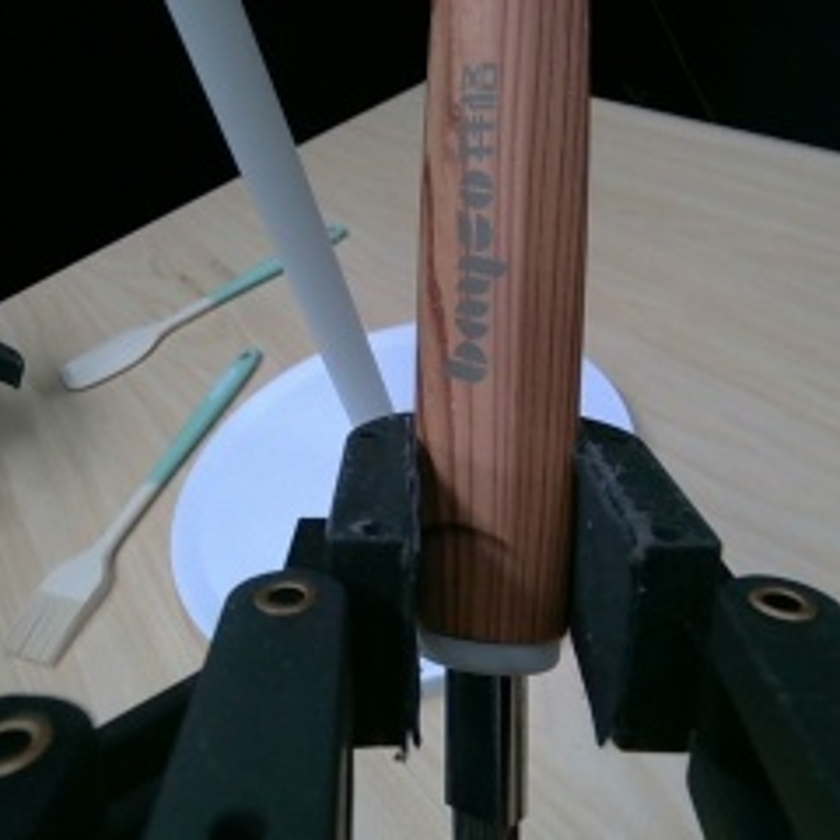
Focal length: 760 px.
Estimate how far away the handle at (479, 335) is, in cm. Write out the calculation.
Physical span ≈ 1.8 cm
Edges: (417, 333), (578, 339)
Apparent span = √((578 - 417)² + (339 - 333)²) = 161 px
Distance from the camera = focal length × physical span / apparent span = 760 × 1.8 / 161 = 8.5 cm
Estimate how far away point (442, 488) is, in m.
0.09
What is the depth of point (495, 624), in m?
0.09
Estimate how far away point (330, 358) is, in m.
0.29
